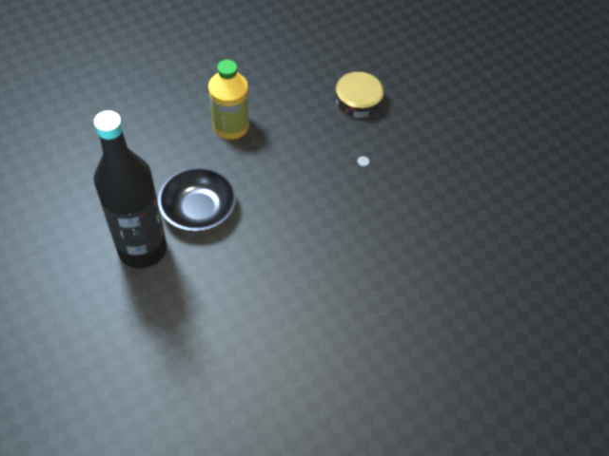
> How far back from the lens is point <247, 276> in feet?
It's 3.8 feet away.
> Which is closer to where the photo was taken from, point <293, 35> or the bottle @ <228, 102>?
Looks like the bottle @ <228, 102>.
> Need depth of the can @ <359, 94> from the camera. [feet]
The depth is 4.3 feet.
